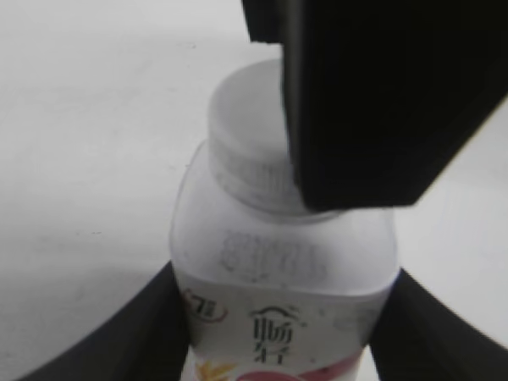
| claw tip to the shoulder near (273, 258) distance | 4 centimeters |
